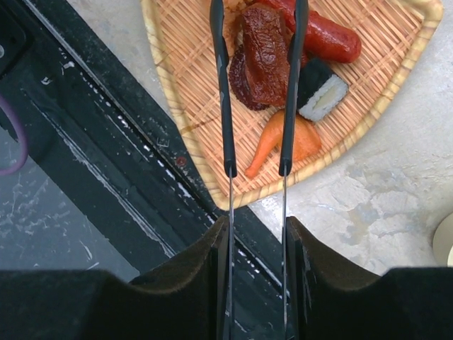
### gripper left or right of the food at (x=307, y=139)?
a) right
b) left
b

### With the wicker tray at (x=394, y=25) as the fixed target, is the food at (x=307, y=139) moved down or up in the image?
a) down
b) up
b

### Relative to the food at (x=307, y=139), is the wicker tray at (x=394, y=25) on the left or the right in the image?
a) left
b) right
b

### Moving 58 mm along the pointing direction, do the gripper's fingertips undershoot the food at (x=307, y=139)?
a) Yes
b) No
a

